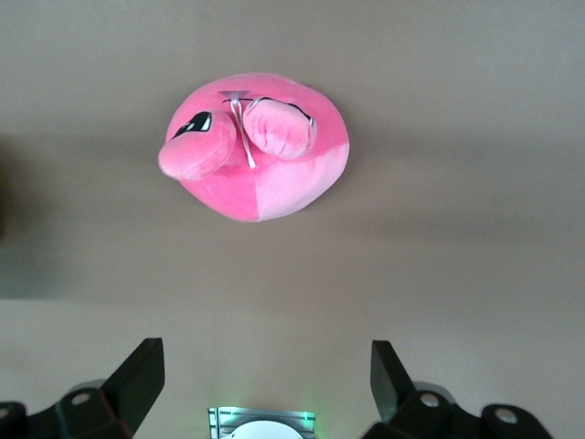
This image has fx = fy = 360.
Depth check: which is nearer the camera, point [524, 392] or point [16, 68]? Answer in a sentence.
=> That would be point [16, 68].
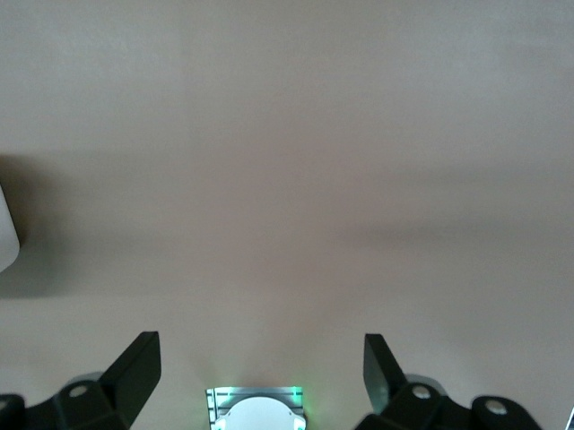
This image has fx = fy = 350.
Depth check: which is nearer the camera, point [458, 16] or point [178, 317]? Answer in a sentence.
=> That would be point [458, 16].
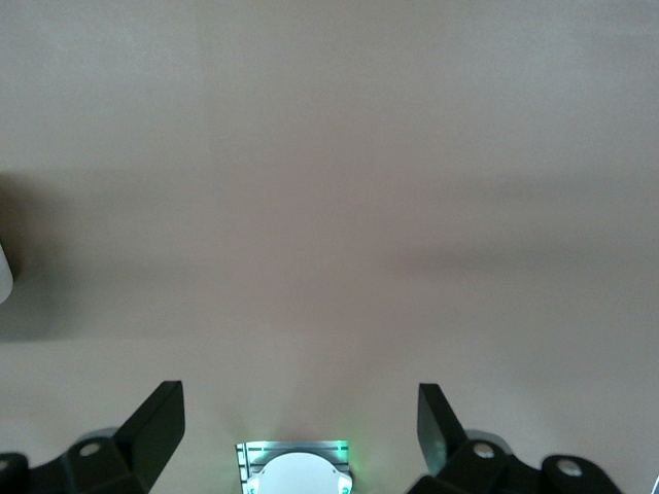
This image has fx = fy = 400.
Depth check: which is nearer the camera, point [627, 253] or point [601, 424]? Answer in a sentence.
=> That would be point [627, 253].
